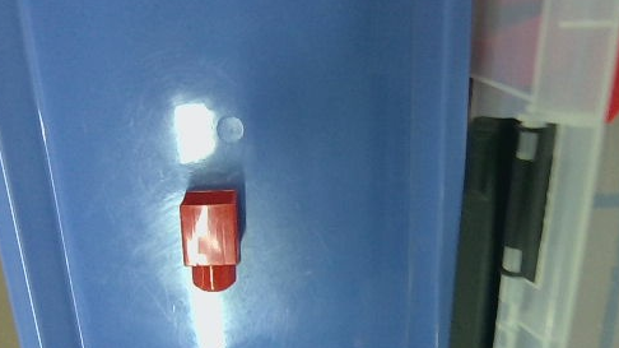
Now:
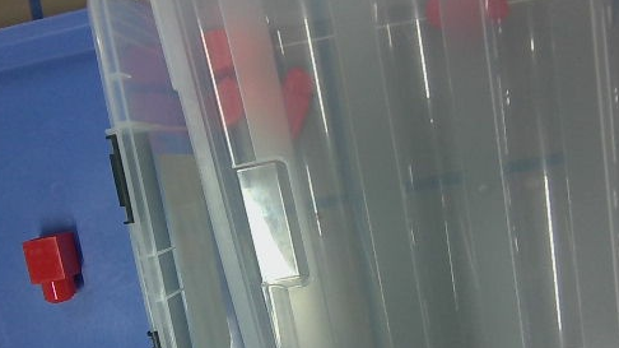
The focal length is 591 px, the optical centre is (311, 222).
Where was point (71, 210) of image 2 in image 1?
[243, 161]
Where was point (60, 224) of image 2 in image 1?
[222, 178]
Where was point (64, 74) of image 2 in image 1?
out of view
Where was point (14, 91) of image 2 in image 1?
out of view
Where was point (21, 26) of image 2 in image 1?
out of view
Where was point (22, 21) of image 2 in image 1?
out of view
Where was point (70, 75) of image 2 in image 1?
out of view
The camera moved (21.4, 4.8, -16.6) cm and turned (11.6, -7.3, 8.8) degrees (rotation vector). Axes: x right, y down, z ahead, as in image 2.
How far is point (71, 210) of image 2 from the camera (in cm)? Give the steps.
Match in image 1: (243, 161)
Lens distortion: small
Without the rotation = (243, 161) rotated by (-11.6, 7.3, -8.8) degrees = (319, 286)
Shift in x = 319 - 71 = 248 px
Pixels from centre = 319 - 311 = 8 px
Depth = (focal length * move right - pixels from centre * move ahead) / shift = (591 * 21.4 - 8 * (-16.6)) / 248 = (12647.4 - (-132.8)) / 248 = 12780.2 / 248 = 51.5 cm
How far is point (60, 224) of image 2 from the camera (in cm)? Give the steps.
Match in image 1: (222, 178)
Lens distortion: small
Without the rotation = (222, 178) rotated by (-11.6, 7.3, -8.8) degrees = (301, 306)
Shift in x = 301 - 60 = 241 px
Pixels from centre = 301 - 311 = -10 px
Depth = (focal length * move right - pixels from centre * move ahead) / shift = (591 * 21.4 - (-10) * (-16.6)) / 241 = (12647.4 - 166) / 241 = 12481.4 / 241 = 51.8 cm
